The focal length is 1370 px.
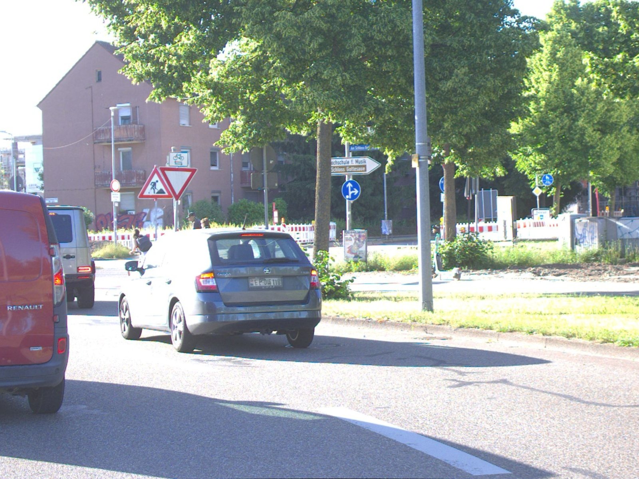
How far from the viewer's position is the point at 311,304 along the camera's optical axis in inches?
607

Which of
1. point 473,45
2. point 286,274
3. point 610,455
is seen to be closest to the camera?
point 610,455

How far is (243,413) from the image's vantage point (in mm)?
10494

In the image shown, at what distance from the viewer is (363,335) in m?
17.7

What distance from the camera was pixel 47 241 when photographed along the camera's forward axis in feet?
32.4

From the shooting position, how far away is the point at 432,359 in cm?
1443

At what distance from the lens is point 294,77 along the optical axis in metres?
23.3

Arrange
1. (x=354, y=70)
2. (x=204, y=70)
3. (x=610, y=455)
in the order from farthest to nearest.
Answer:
(x=204, y=70) > (x=354, y=70) > (x=610, y=455)

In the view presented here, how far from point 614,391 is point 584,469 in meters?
3.52

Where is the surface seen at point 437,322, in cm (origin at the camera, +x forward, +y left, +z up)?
(1826, -158, -110)

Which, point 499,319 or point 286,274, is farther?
point 499,319

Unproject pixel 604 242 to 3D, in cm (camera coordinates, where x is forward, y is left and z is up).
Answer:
(3592, -751, -7)

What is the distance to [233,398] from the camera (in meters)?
11.5

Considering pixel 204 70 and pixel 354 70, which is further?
pixel 204 70

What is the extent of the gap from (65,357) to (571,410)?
385 centimetres

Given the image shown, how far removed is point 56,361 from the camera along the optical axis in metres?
9.87

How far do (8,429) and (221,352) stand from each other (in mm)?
5751

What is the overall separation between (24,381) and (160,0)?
14.0m

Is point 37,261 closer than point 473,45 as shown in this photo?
Yes

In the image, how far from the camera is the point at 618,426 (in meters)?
9.70

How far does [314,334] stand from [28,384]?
6.77m

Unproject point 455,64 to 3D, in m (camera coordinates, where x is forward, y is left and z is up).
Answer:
(22.93, -2.28, 2.92)

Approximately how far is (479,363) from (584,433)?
4.40 meters
